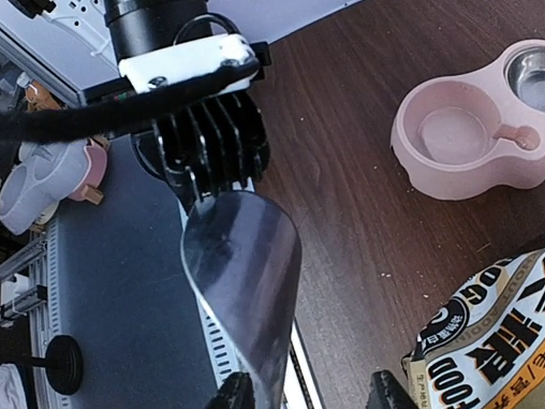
Query: Could you figure out which of the spot at column 343, row 55 and the spot at column 374, row 364 is farther away? Use a full sentence.
Result: Depth comparison of the spot at column 343, row 55 and the spot at column 374, row 364: the farther is the spot at column 343, row 55.
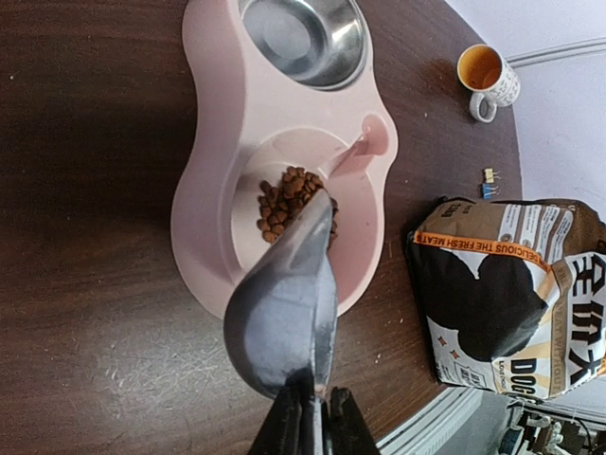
Query: Could you figure out which of the spot at column 353, row 229 and the spot at column 96, row 236 is farther away? Use a full sentence.
Result: Depth comparison of the spot at column 353, row 229 and the spot at column 96, row 236: the farther is the spot at column 353, row 229.
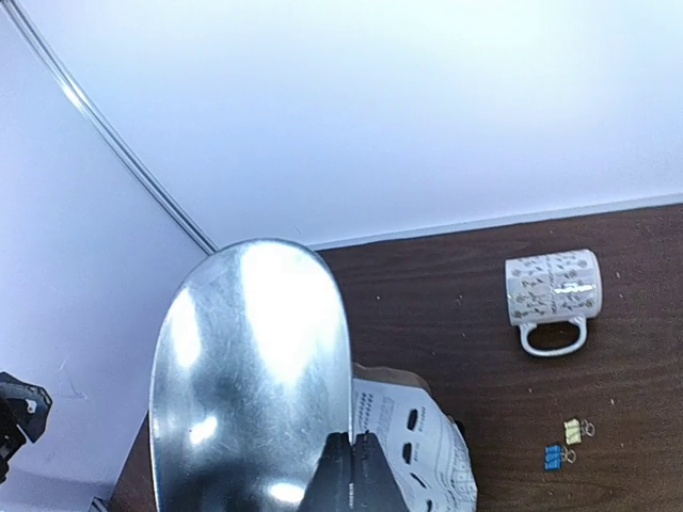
Query: Could you figure out which of the spot at column 221, row 147 and the spot at column 416, row 371 is farther away? Use a full sentence.
Result: Depth comparison of the spot at column 221, row 147 and the spot at column 416, row 371: the farther is the spot at column 221, row 147.
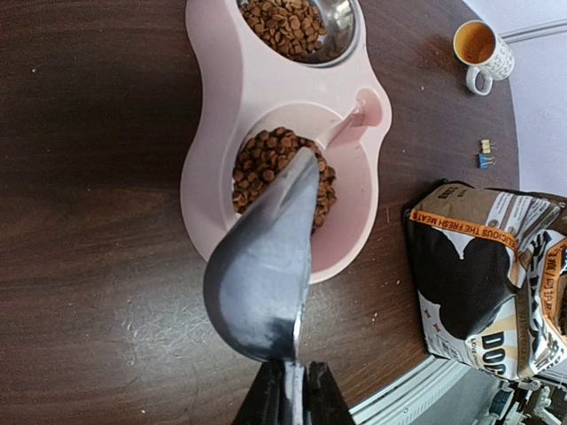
Query: Could you figure out which of the spot at column 451, row 267 and the spot at column 288, row 220 is farther away? Use a full sentence.
Result: Depth comparison of the spot at column 451, row 267 and the spot at column 288, row 220: the farther is the spot at column 451, row 267.
